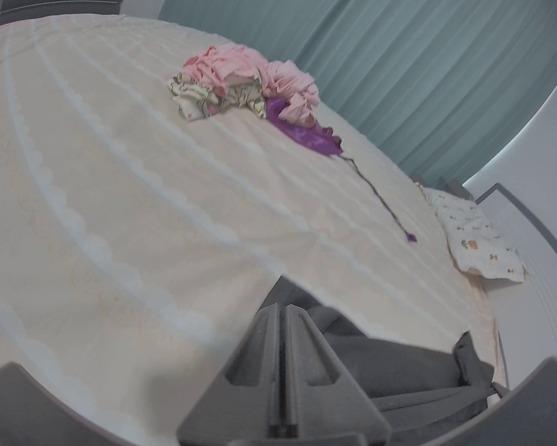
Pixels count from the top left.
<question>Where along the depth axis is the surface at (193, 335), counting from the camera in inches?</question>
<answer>Around 4.3 inches.</answer>
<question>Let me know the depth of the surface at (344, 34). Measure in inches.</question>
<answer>Around 37.2 inches.</answer>
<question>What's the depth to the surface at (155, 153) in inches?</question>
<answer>Around 6.9 inches.</answer>
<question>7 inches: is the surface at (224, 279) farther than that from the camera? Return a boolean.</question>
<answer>False</answer>
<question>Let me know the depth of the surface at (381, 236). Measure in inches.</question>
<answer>Around 13.1 inches.</answer>
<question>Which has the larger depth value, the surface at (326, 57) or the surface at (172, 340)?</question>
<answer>The surface at (326, 57).</answer>
